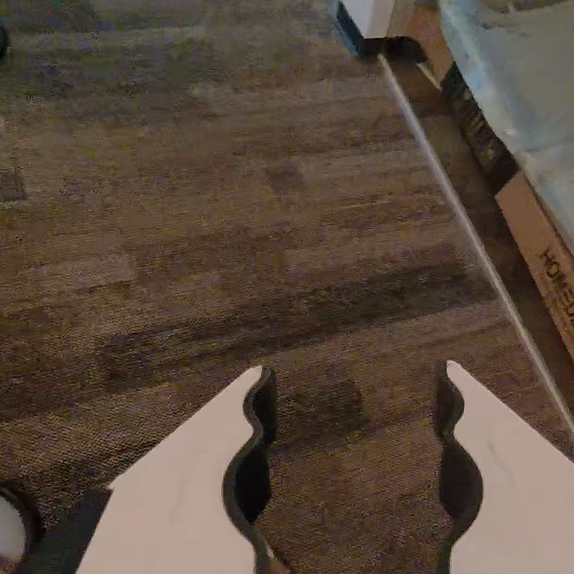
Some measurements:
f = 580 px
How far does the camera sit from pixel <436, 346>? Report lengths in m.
1.37

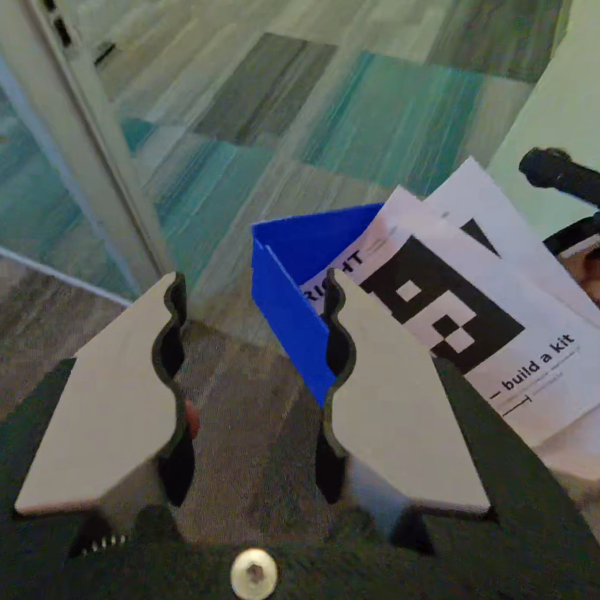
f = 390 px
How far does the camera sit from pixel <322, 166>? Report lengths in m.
1.77

